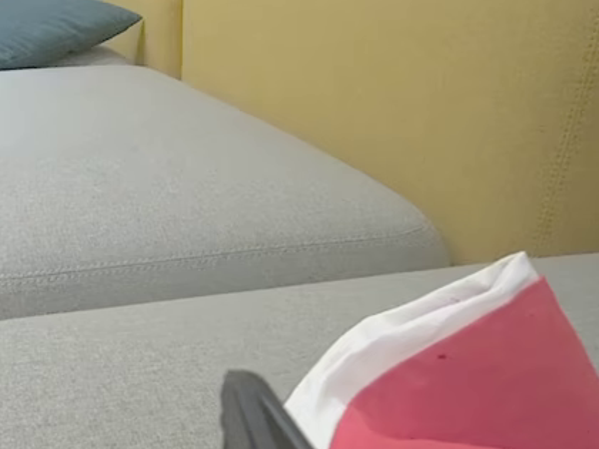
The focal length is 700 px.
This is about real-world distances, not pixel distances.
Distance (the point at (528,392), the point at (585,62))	52.9 cm
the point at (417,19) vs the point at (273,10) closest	the point at (417,19)
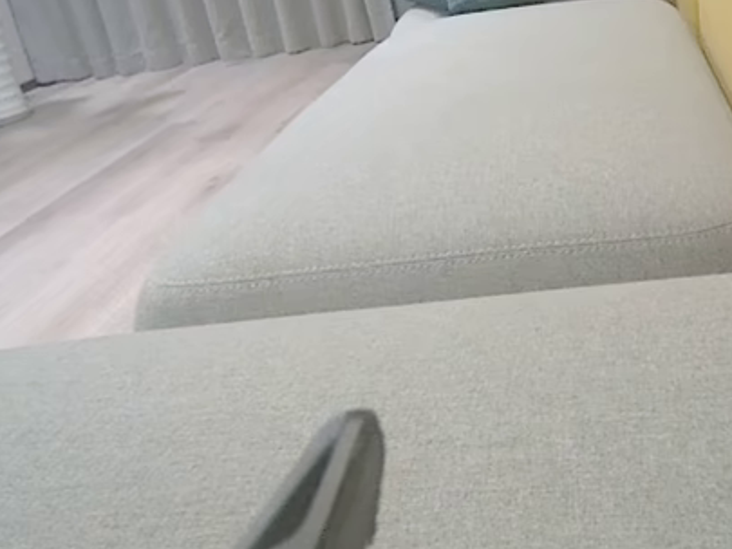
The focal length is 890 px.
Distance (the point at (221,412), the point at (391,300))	28.8 cm
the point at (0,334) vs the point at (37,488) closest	the point at (37,488)
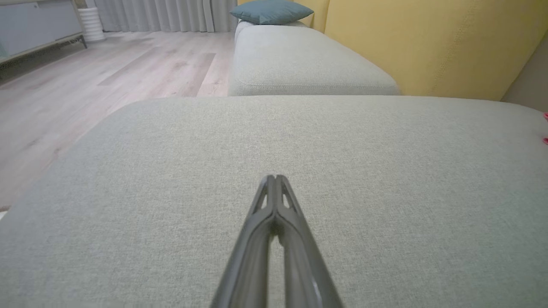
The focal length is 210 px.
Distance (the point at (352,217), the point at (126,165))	27.9 cm
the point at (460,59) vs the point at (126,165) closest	the point at (126,165)
